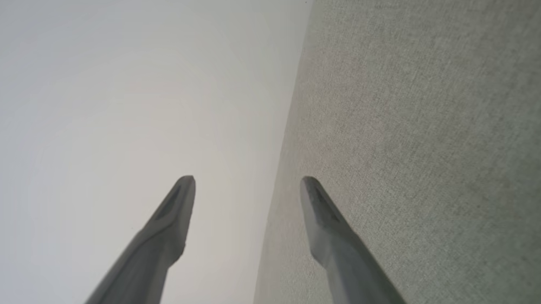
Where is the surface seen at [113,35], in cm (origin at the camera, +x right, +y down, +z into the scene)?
(-28.7, -21.3, 44.6)

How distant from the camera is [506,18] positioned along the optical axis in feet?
0.356

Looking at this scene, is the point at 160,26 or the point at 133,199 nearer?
the point at 160,26

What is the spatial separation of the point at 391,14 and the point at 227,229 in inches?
24.81

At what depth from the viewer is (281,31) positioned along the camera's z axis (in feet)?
1.624

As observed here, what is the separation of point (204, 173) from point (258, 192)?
143mm

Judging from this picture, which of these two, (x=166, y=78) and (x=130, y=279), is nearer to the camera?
(x=130, y=279)

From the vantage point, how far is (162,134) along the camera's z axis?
1.797 ft

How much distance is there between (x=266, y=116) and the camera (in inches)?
22.56

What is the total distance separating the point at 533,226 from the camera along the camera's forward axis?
105 mm

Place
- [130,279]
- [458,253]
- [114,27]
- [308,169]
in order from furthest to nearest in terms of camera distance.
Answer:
1. [114,27]
2. [308,169]
3. [458,253]
4. [130,279]

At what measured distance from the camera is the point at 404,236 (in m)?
0.163

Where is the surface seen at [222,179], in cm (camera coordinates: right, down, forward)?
(-11.4, 6.5, 62.6)

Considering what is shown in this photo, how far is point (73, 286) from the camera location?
2.235ft

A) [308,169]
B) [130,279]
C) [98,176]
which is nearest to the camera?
[130,279]

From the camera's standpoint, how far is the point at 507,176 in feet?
0.370

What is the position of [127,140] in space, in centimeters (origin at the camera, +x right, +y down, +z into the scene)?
(-30.4, -2.3, 53.9)

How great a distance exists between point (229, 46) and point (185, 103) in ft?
0.476

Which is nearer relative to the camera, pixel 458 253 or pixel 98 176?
pixel 458 253

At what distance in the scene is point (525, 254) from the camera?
10.8cm

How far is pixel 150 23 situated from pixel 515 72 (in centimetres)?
50.5

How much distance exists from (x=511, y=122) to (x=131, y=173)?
61.9cm

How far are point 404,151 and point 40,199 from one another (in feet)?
2.373
